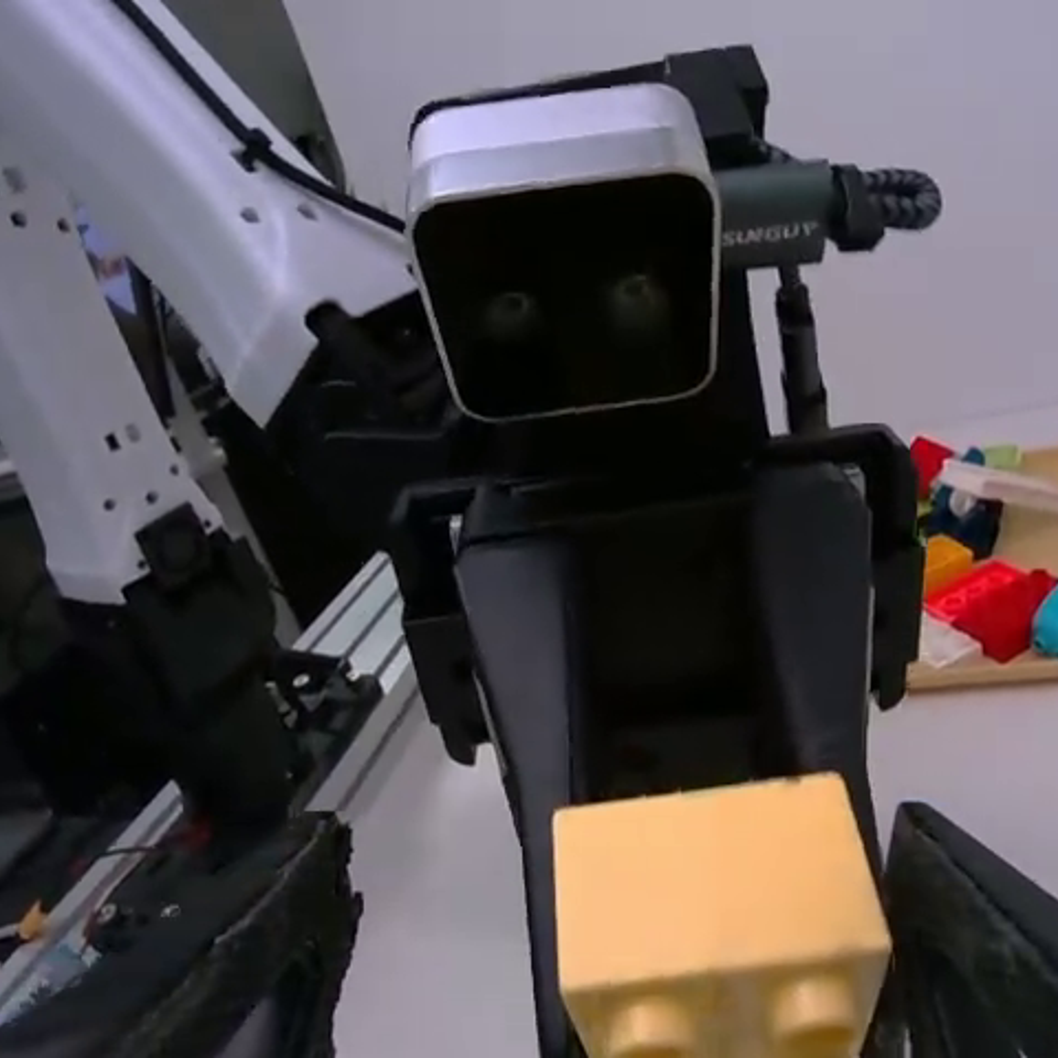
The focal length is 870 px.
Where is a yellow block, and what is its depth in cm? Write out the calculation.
Pixel: (721, 924)
Edge pixels: (559, 929), (881, 913)
Size in the image = √((881 − 559)² + (929 − 913)²) = 322 px
True size ≈ 2.9 cm
Distance = focal length × true size ÷ size in the image = 870 × 2.9 ÷ 322 = 7.8 cm
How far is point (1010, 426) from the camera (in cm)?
73.5
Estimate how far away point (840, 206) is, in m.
0.125
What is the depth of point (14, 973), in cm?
42.6
